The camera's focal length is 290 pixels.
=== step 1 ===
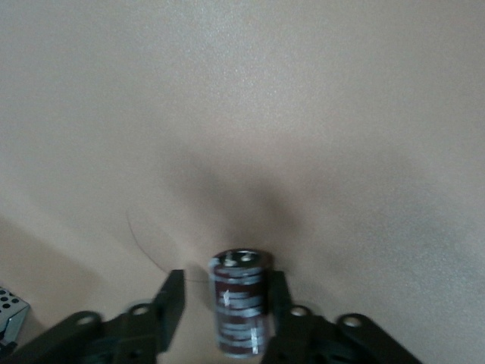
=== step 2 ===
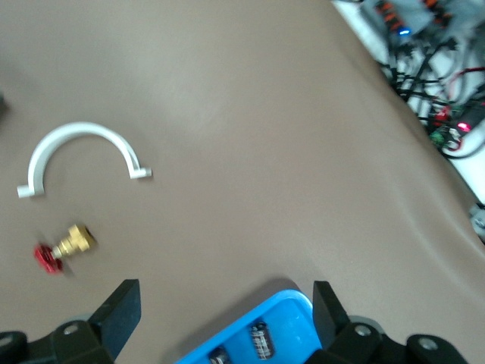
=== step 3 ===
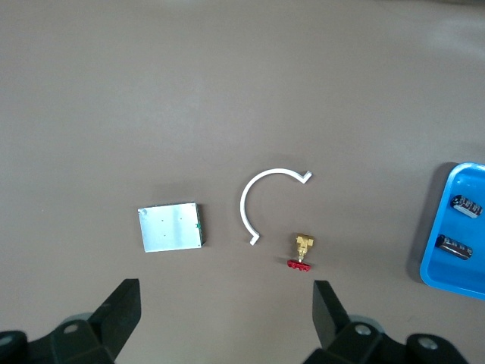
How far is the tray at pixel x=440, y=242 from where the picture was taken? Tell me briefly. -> Roughly 23.5 inches.
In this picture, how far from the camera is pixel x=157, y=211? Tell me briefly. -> Around 25.1 inches.
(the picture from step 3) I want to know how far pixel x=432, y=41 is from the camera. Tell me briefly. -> Somewhere near 23.0 inches.
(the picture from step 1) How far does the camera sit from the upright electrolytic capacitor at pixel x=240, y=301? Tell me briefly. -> Maybe 5.3 inches.
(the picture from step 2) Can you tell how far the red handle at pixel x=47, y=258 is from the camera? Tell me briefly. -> I'd estimate 17.1 inches.
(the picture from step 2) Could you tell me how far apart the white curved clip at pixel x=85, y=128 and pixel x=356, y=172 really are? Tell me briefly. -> Straight line: 17.1 inches.
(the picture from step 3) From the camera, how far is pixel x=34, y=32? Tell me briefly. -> I'd say 25.8 inches.
